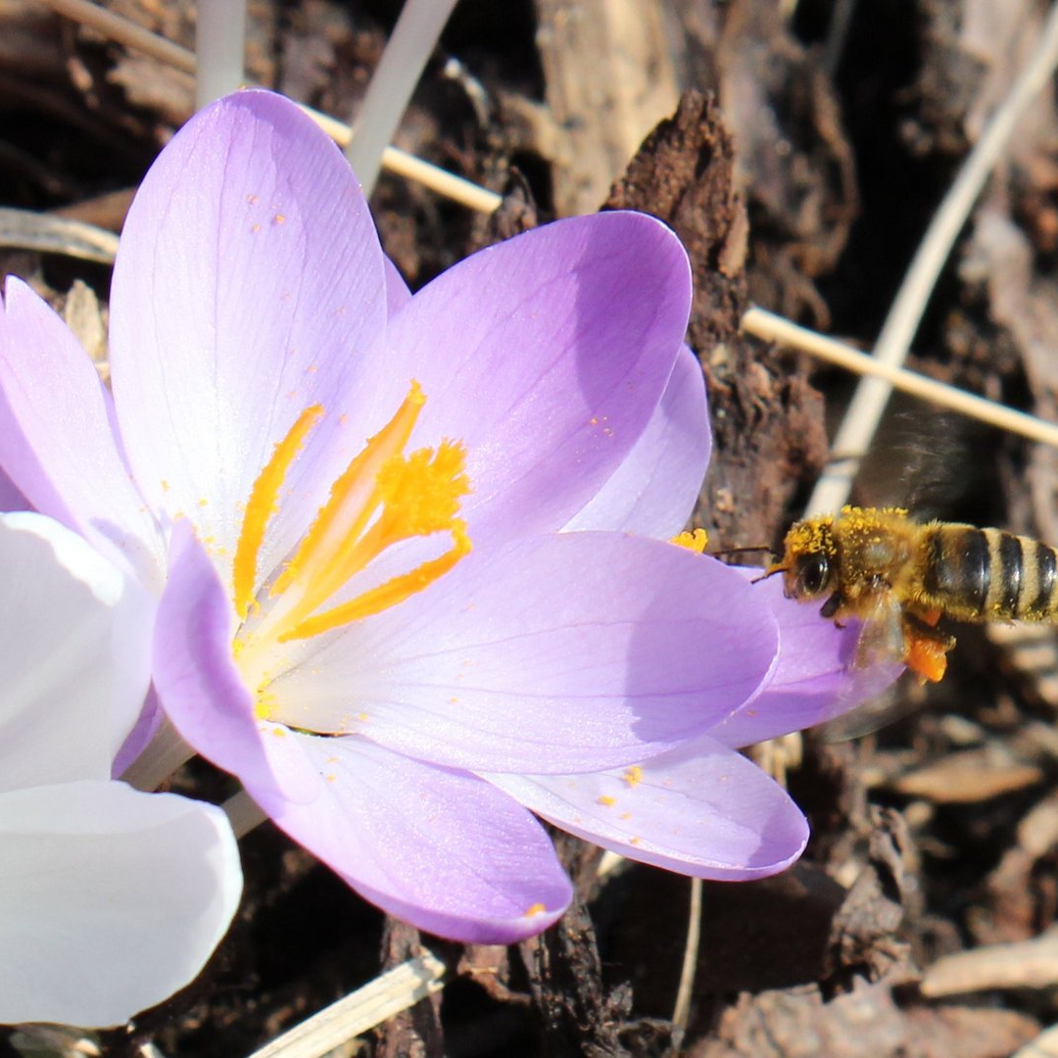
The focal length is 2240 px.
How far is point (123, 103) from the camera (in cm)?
12.8
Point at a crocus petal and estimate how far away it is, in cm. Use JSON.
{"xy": [545, 658], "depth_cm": 8.9}
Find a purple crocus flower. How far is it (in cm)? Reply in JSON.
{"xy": [406, 525], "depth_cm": 8.9}
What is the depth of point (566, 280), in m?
0.093
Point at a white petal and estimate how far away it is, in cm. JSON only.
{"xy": [26, 907], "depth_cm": 7.4}
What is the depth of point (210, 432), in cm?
9.2
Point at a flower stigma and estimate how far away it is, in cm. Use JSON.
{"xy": [345, 539], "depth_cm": 9.0}
